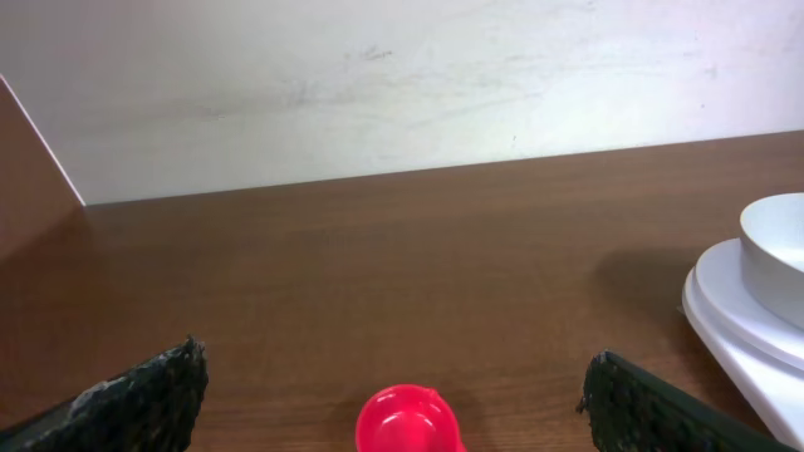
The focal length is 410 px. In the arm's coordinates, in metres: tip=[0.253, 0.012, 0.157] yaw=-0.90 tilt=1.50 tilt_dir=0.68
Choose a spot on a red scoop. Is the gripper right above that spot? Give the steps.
Red scoop: at (406, 421)
Spot straight below the gripper: below the picture
Offset right in the picture ≈ -0.018 m
Offset up in the picture ≈ 0.091 m
Picture right, in the arm's axes = (cos(yaw), sin(yaw)) = (cos(-0.90), sin(-0.90)) = (0.622, -0.783)
Picture up, in the arm's axes = (-sin(yaw), cos(yaw)) = (0.783, 0.622)
Move = offset right × picture right + offset up × picture up = -0.018 × (0.622, -0.783) + 0.091 × (0.783, 0.622) = (0.060, 0.071) m
Target = tip + move = (0.253, 0.012) + (0.060, 0.071) = (0.313, 0.083) m
Distance to move = √(0.060² + 0.071²) = 0.093 m
Lined up (within 0.02 m)? 0.093 ≥ 0.02, so no
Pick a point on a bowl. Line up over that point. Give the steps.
Bowl: at (771, 219)
Spot straight below the gripper: below the picture
Offset right in the picture ≈ 0.252 m
Offset up in the picture ≈ 0.188 m
Picture right, in the arm's axes = (cos(yaw), sin(yaw)) = (cos(-0.90), sin(-0.90)) = (0.622, -0.783)
Picture up, in the arm's axes = (-sin(yaw), cos(yaw)) = (0.783, 0.622)
Move = offset right × picture right + offset up × picture up = 0.252 × (0.622, -0.783) + 0.188 × (0.783, 0.622) = (0.304, -0.080) m
Target = tip + move = (0.253, 0.012) + (0.304, -0.080) = (0.557, -0.068) m
Distance to move = √(0.304² + (-0.080)²) = 0.314 m
Lined up before moving (within 0.02 m)? 0.314 ≥ 0.02, so no
